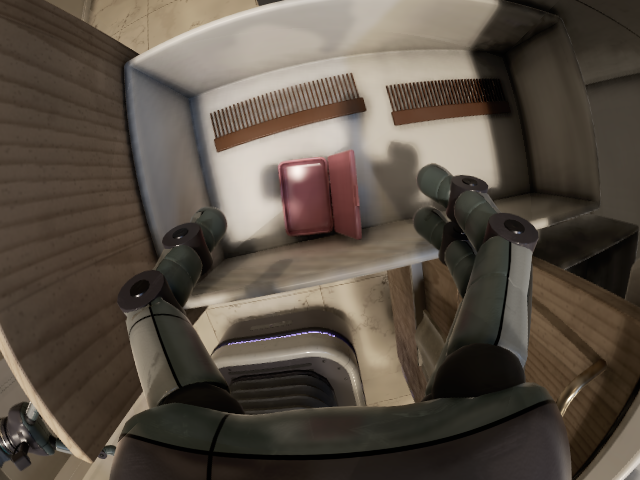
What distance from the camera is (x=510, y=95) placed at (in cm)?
22.7

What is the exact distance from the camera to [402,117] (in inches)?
9.19

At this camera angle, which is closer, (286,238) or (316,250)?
(316,250)

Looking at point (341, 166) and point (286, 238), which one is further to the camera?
point (286, 238)

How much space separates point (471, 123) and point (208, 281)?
296 millimetres

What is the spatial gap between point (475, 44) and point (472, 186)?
24.0cm

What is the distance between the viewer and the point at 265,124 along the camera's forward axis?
0.770ft

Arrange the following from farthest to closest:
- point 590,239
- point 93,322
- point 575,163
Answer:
point 590,239 > point 575,163 > point 93,322

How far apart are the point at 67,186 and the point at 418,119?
27.8cm

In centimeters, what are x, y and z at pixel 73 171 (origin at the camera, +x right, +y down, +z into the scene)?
(-12.6, -3.5, 9.4)

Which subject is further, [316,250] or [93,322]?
[316,250]

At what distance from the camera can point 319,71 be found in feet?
0.74

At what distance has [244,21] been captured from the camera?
131 mm

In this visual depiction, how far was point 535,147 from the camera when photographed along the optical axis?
8.92 inches

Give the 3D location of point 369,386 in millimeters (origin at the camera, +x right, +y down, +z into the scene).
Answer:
(203, 602, 986)

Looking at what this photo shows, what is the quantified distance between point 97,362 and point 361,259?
0.539 feet

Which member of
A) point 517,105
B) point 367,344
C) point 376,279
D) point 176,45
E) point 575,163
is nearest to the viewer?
point 176,45

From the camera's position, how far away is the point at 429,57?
22.1cm

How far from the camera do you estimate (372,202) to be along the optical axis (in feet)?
0.84

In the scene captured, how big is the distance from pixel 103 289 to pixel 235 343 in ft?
2.31

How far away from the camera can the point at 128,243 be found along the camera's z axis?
0.442 ft

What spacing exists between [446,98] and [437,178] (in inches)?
7.48

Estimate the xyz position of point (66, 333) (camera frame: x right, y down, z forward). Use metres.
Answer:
(-0.110, 0.041, 0.075)
